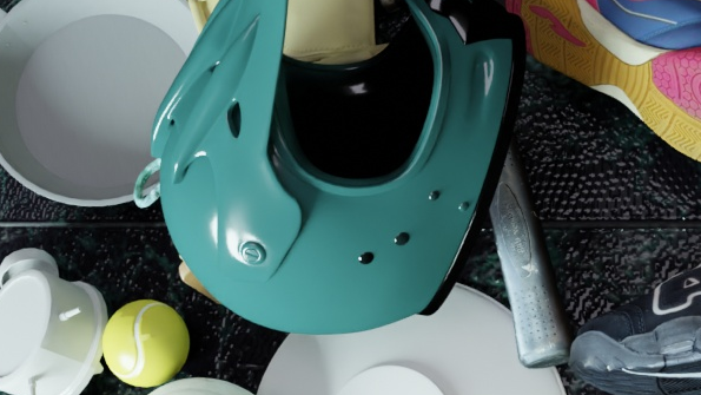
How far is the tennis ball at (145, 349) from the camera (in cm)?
81.4
